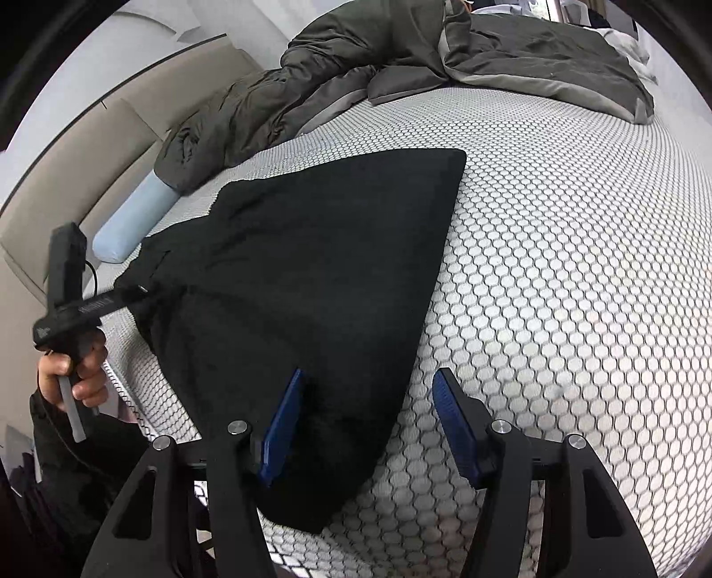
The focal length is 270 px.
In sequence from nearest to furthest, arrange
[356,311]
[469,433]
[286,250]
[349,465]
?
[469,433]
[349,465]
[356,311]
[286,250]

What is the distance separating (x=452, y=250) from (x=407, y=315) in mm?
60

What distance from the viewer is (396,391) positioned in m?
0.133

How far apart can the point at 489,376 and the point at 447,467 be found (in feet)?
0.161

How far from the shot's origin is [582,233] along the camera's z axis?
0.143 meters

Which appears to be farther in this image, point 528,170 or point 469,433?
point 528,170

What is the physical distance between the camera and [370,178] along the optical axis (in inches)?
8.75

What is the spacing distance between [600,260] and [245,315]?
245 millimetres

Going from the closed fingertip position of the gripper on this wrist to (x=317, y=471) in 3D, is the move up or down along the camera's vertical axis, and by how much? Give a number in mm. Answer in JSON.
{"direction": "down", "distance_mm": 43}

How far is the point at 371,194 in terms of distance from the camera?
0.210 meters

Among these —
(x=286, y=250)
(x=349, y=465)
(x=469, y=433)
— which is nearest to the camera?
(x=469, y=433)

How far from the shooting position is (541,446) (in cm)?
6.6

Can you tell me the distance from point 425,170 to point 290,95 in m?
0.540

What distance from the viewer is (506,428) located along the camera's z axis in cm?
7.2

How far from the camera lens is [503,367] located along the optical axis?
12.2cm

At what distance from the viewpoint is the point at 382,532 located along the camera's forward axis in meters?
0.098

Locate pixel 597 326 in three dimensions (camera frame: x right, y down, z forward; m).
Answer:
(0.126, 0.011, 0.110)

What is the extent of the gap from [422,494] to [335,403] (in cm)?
6.2

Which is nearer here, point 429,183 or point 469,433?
point 469,433

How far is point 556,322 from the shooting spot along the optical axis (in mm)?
123

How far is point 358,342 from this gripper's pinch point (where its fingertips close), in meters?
0.022

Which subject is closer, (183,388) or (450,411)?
(450,411)

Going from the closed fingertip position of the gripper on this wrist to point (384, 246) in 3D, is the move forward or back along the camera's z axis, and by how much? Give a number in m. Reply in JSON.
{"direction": "forward", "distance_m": 0.047}

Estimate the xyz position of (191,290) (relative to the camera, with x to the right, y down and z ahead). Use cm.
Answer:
(-16.9, -1.5, 22.4)

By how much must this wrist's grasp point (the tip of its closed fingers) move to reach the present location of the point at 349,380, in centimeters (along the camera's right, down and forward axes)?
(-1.0, 0.1, 0.3)

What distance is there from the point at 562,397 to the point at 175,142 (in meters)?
1.087

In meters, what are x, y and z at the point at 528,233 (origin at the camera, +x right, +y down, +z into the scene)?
(0.110, -0.050, 0.160)
